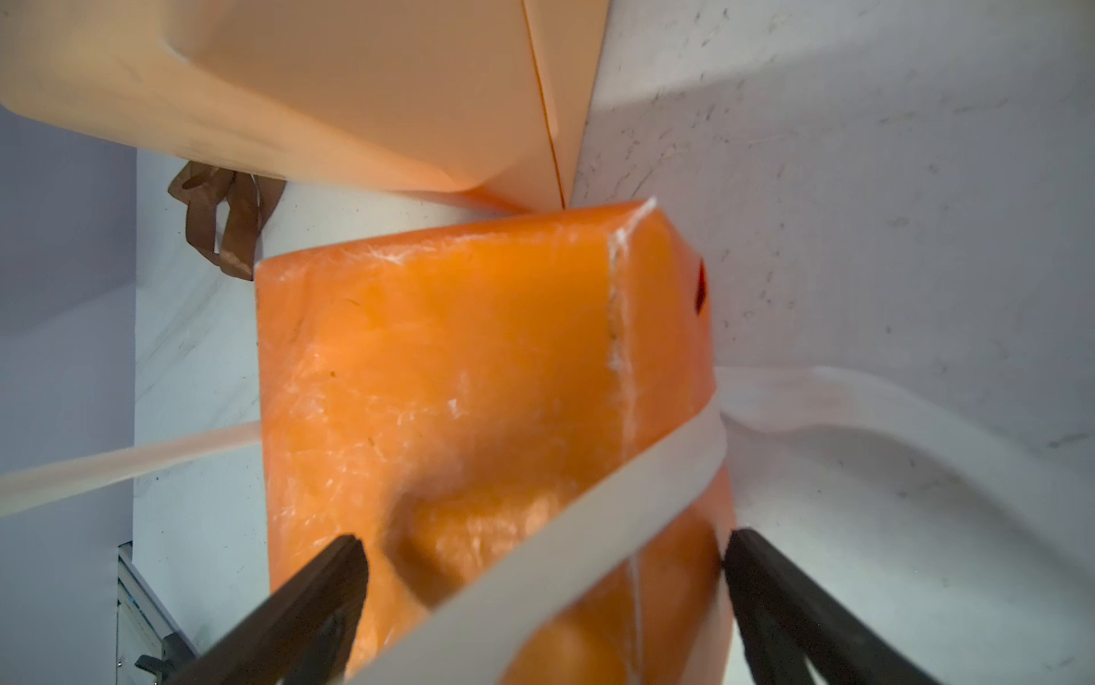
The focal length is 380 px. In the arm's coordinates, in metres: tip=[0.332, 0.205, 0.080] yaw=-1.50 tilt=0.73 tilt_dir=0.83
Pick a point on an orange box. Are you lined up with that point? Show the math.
Orange box: pixel (444, 367)
Going straight down, the gripper lands at: (630, 480)
Error right in the image ≈ -0.019 m
Error up in the image ≈ 0.042 m
Image right, in the arm's axes = (cos(yaw), sin(yaw)) = (cos(-1.50), sin(-1.50)) = (0.071, -0.997)
Image up, in the arm's axes = (-sin(yaw), cos(yaw)) = (0.997, 0.071)
Move = error right · image right + error up · image up = -0.019 · (0.071, -0.997) + 0.042 · (0.997, 0.071) = (0.041, 0.022) m
New position = tip + move = (0.332, 0.205) + (0.041, 0.022) = (0.373, 0.227) m
Length of the move = √(0.041² + 0.022²) = 0.047 m
Lined up (within 0.02 m)? 0.047 ≥ 0.02, so no
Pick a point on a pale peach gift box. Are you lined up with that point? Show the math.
Pale peach gift box: pixel (356, 89)
Going straight down, the gripper lands at: (630, 480)
Error right in the image ≈ -0.019 m
Error up in the image ≈ 0.094 m
Image right, in the arm's axes = (cos(yaw), sin(yaw)) = (cos(-1.50), sin(-1.50)) = (0.071, -0.997)
Image up, in the arm's axes = (-sin(yaw), cos(yaw)) = (0.997, 0.071)
Move = error right · image right + error up · image up = -0.019 · (0.071, -0.997) + 0.094 · (0.997, 0.071) = (0.092, 0.026) m
New position = tip + move = (0.332, 0.205) + (0.092, 0.026) = (0.424, 0.231) m
Length of the move = √(0.092² + 0.026²) = 0.096 m
Lined up (within 0.02 m)? 0.096 ≥ 0.02, so no
